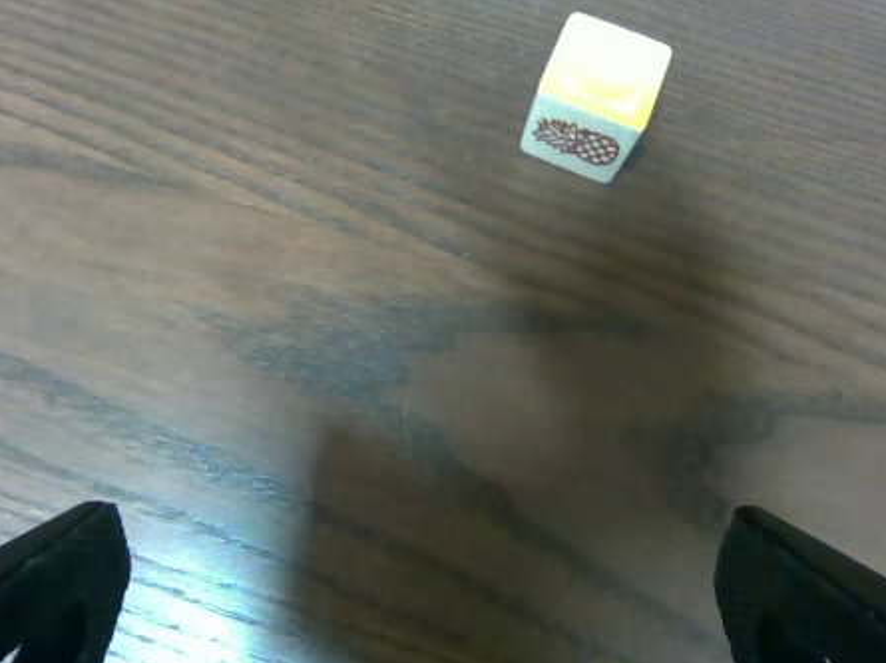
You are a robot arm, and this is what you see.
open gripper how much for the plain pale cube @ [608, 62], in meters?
approximately 0.030 m
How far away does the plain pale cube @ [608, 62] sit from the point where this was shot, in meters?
approximately 0.171 m
